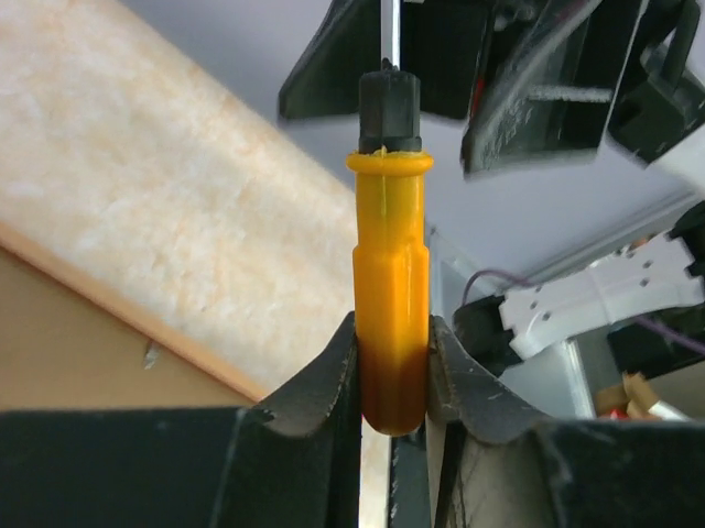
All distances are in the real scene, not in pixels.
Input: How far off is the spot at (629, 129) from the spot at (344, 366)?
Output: about 259 mm
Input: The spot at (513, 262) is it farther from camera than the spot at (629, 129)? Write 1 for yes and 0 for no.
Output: 1
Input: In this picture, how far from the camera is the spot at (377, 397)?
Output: about 118 mm
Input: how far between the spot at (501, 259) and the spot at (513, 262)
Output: about 26 mm
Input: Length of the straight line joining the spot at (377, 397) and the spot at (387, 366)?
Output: about 9 mm
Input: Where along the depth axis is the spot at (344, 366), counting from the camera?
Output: about 100 mm
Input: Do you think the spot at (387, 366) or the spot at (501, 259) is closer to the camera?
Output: the spot at (387, 366)
